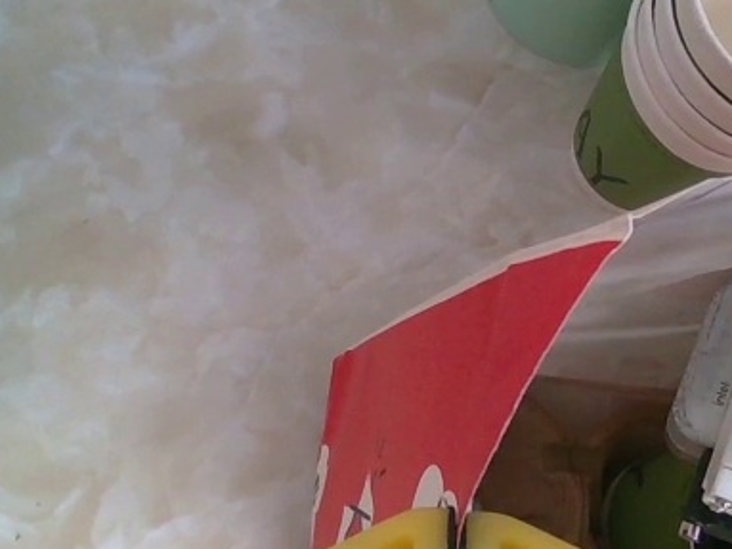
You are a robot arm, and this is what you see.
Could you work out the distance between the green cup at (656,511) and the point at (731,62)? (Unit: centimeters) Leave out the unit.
16.4
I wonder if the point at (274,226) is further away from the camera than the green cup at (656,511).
yes
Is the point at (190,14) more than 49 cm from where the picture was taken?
no
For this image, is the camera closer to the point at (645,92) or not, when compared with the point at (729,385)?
no
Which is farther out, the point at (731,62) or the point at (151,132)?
point at (151,132)
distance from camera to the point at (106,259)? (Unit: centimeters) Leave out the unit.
35.9
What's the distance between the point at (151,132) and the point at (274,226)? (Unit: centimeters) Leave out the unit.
7.4
